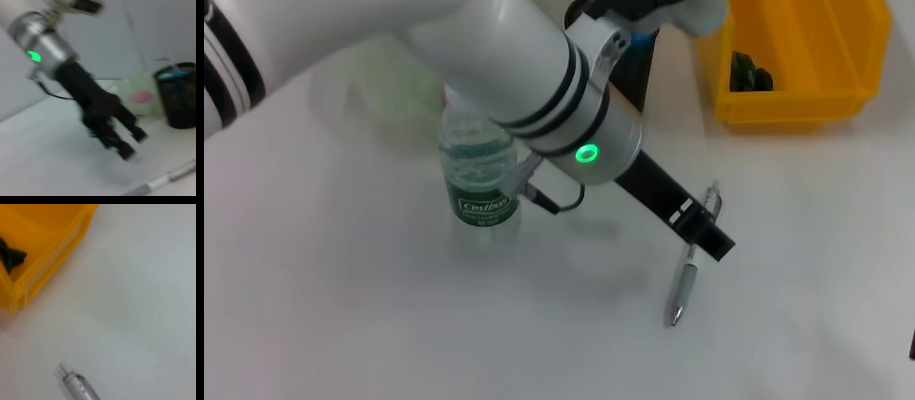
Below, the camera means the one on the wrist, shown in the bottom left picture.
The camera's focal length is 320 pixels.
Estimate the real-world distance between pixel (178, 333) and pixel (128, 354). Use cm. 6.0 cm
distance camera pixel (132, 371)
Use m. 0.280 m
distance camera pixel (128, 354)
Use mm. 288 mm
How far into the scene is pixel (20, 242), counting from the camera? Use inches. 12.6 in
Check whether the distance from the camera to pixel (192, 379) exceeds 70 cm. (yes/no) no
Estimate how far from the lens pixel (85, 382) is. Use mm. 256 mm
